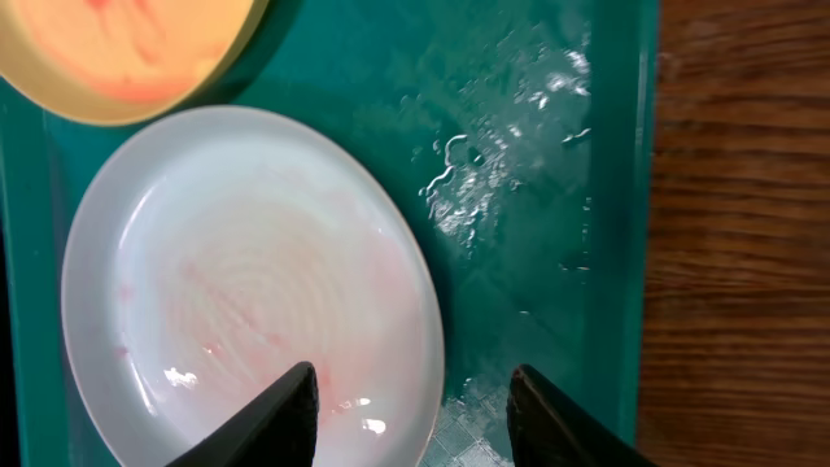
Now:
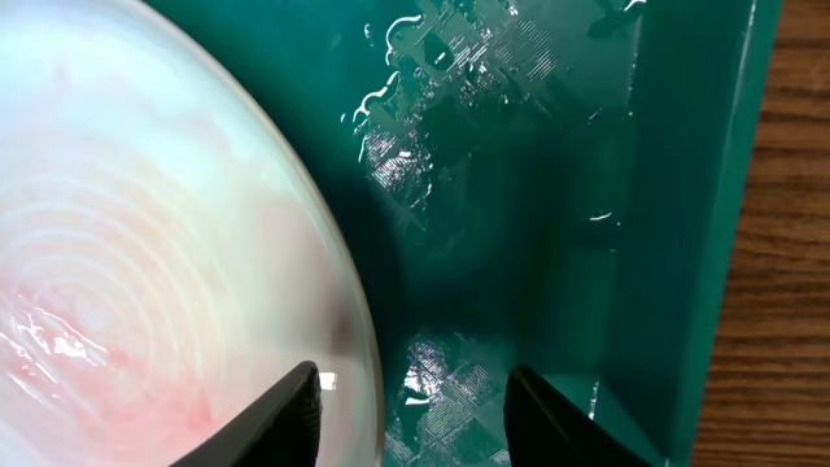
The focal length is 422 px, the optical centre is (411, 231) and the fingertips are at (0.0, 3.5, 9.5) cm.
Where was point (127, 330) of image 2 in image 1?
[282, 321]
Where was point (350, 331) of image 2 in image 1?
[423, 320]
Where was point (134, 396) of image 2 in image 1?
[280, 365]
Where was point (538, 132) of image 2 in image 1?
[536, 201]
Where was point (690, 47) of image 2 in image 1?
[614, 156]
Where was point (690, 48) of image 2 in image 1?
[614, 157]
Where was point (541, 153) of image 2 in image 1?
[538, 213]
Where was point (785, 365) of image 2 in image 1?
[705, 349]
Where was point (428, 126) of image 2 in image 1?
[471, 197]
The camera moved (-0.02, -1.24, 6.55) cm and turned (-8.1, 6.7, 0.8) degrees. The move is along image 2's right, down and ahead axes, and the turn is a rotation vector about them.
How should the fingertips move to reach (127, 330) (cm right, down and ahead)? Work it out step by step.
In image 1: (282, 321)
Lens distortion: small
Corrected for the turn = (282, 321) rotated by (8.1, -6.7, -0.8) degrees = (230, 265)
Disparity in x = 230 − 127 = 103 px
Pixels from centre = 230 − 411 = -181 px
Depth = (focal length × move right − pixels from centre × move ahead) / disparity = (422 × (-0.02) − (-181) × 6.55) / 103 = (-8.44 − (-1185.55)) / 103 = 1177.11 / 103 = 11.4 cm
Right of the camera = (x − centre x) × depth / focal length = (127 − 411) × 11.4 / 422 = -7.7 cm
Down from the camera = (y − centre y) × depth / focal length = (330 − 231) × 11.4 / 422 = 2.7 cm
From the fingertips = (right, down, depth) − fingertips = (-7.7, 2.7, 11.4) − (0.0, 3.5, 9.5) = (-7.7, -0.8, 1.9) cm
Is that point where the fingertips would close? no
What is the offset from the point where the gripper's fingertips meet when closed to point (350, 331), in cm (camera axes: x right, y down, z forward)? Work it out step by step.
In image 1: (423, 320)
Lens distortion: small
Corrected for the turn = (423, 320) rotated by (8.1, -6.7, -0.8) degrees = (375, 259)
Disparity in y = 259 − 331 = -72 px
Pixels from centre = 259 − 231 = 28 px
Depth = (focal length × move down − pixels from centre × move ahead) / disparity = (422 × (-1.24) − 28 × 6.55) / (-72) = (-523.28 − 183.4) / (-72) = -706.68 / (-72) = 9.8 cm
Right of the camera = (x − centre x) × depth / focal length = (350 − 411) × 9.8 / 422 = -1.4 cm
Down from the camera = (y − centre y) × depth / focal length = (331 − 231) × 9.8 / 422 = 2.3 cm
From the fingertips = (right, down, depth) − fingertips = (-1.4, 2.3, 9.8) − (0.0, 3.5, 9.5) = (-1.4, -1.2, 0.3) cm
Is that point where the fingertips would close? maybe
